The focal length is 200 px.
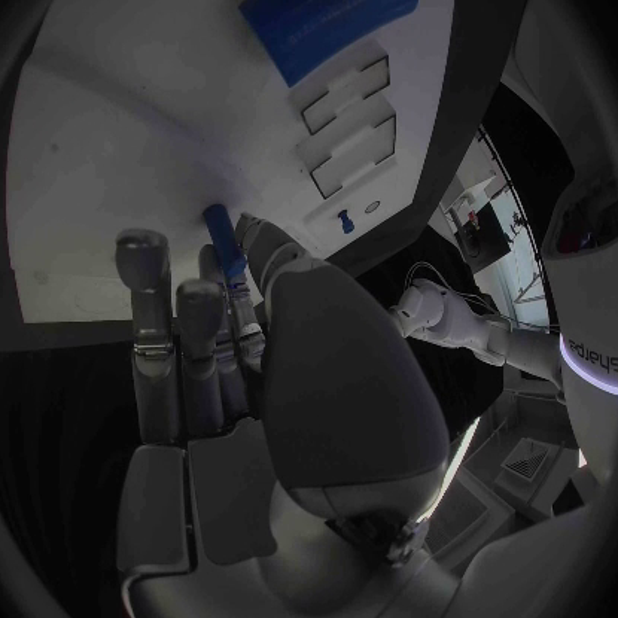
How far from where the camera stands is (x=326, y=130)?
0.325 feet

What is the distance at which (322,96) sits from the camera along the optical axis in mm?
80

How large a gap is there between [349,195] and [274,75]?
138 millimetres

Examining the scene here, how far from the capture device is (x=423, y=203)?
334 millimetres

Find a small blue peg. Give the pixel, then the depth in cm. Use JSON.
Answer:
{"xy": [219, 231], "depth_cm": 11.0}

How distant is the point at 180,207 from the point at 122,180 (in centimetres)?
4.0

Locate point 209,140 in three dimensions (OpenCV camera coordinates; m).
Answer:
(-0.052, -0.072, 0.082)

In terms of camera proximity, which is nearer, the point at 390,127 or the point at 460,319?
the point at 390,127

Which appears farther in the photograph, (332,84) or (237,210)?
(237,210)

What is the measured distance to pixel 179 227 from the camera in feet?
0.366

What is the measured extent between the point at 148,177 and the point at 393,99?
0.162m

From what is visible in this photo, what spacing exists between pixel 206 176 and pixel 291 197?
8.3 cm

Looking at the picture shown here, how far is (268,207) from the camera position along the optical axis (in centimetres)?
16.0

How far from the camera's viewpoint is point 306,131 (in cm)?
10.8

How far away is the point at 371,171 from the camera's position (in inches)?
6.94

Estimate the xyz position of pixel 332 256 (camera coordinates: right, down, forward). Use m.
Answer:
(0.046, -0.078, 0.370)

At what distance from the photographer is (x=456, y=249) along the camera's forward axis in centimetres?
126.6

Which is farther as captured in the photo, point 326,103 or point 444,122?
point 444,122

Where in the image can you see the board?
(116, 164)
